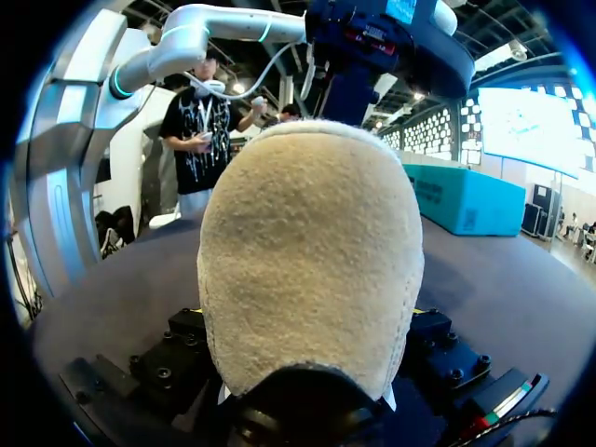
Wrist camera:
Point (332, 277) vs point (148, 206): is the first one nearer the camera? yes
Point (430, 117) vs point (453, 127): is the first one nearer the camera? no
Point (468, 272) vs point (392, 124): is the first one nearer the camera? yes
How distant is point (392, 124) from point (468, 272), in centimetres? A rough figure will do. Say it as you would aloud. seven hundred fifteen centimetres
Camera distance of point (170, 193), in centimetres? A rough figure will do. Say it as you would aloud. two hundred eleven centimetres
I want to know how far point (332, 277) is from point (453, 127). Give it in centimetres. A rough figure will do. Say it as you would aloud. six hundred seventy-three centimetres
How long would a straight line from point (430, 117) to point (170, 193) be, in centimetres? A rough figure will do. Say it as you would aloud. seven hundred thirty-two centimetres
